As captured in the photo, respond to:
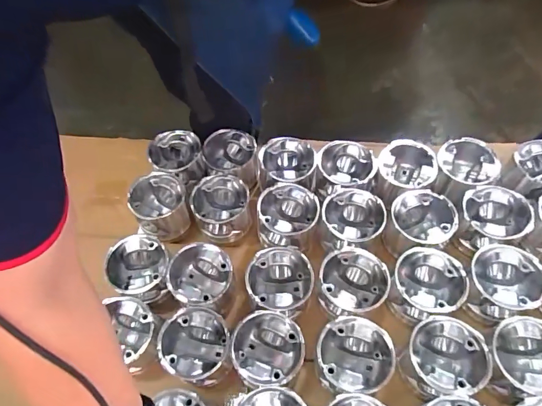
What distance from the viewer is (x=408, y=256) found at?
0.595 metres

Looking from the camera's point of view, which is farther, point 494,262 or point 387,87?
point 387,87

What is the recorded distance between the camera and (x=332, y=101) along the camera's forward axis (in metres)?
1.575

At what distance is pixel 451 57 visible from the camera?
1.453m

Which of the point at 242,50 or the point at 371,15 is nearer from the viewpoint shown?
the point at 242,50

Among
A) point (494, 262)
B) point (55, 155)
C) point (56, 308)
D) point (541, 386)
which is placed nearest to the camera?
point (55, 155)

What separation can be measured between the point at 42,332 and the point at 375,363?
0.419m

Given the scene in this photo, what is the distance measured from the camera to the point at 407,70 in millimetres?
1435

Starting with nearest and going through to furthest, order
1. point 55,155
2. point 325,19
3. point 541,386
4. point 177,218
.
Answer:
point 55,155
point 541,386
point 177,218
point 325,19

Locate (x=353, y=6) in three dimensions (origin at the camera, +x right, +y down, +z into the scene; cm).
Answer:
(31.5, -75.3, 155.2)

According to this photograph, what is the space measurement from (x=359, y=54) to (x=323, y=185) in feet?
3.358

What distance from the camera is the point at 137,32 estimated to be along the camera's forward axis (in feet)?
1.943

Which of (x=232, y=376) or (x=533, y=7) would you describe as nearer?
(x=232, y=376)

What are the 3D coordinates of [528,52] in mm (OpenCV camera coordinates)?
(869, -508, 1396)

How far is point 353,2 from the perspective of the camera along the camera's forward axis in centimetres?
156.2

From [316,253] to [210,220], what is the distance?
18.1 cm

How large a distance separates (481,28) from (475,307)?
1.291m

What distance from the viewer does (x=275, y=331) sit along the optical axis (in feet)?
1.753

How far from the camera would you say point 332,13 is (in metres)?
1.596

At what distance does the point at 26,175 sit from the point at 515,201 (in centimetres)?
65.3

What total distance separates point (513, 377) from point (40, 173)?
55.5 cm

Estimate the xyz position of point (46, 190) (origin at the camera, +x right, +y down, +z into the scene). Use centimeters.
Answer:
(-13.9, -0.7, 24.3)

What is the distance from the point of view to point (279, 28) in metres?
0.677
